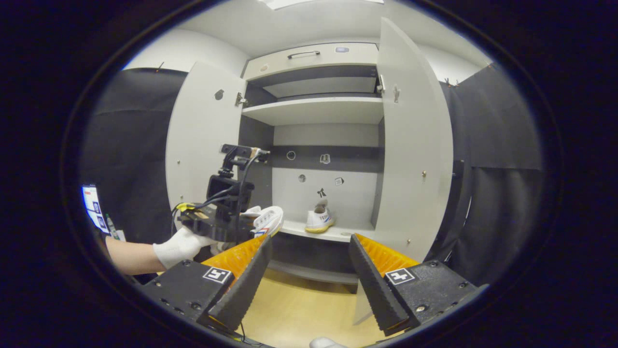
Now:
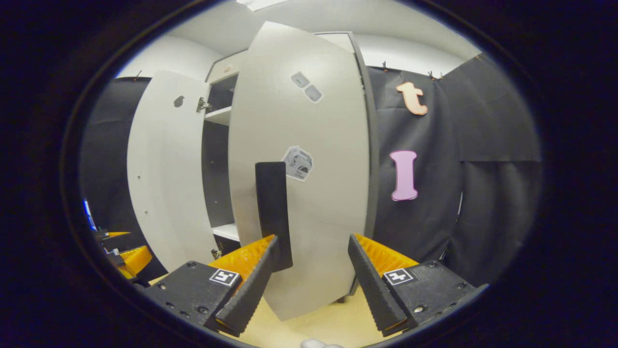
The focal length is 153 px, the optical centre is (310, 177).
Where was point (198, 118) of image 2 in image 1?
[236, 112]
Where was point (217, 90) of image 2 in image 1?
[252, 87]
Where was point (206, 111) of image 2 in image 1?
[243, 106]
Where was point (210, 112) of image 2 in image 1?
[247, 107]
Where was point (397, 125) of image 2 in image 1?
hidden
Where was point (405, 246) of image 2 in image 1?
hidden
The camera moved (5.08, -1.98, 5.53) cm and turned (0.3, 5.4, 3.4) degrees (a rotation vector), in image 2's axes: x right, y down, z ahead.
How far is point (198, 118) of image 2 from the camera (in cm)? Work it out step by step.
In image 1: (236, 112)
Lens distortion: too large to triangulate
Estimated depth: about 36.3 cm
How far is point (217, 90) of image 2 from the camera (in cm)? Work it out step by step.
In image 1: (252, 87)
Lens distortion: too large to triangulate
Estimated depth: about 41.3 cm
